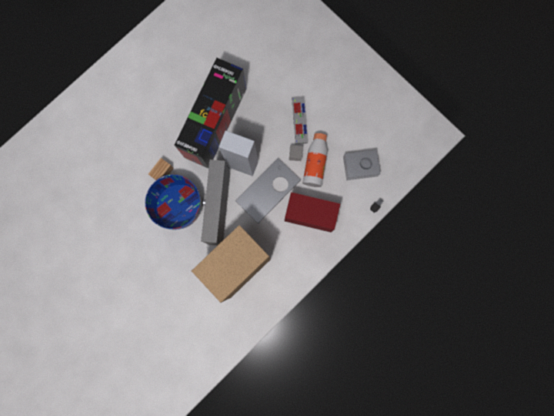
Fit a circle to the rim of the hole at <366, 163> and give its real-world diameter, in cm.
3

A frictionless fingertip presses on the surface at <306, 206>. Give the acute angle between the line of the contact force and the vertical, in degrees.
0

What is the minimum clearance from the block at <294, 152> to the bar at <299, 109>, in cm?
1

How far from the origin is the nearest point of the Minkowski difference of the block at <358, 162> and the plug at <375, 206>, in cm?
5

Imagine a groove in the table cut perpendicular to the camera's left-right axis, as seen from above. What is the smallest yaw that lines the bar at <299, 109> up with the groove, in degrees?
2

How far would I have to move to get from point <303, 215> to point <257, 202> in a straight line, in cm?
13

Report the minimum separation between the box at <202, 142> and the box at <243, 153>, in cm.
4

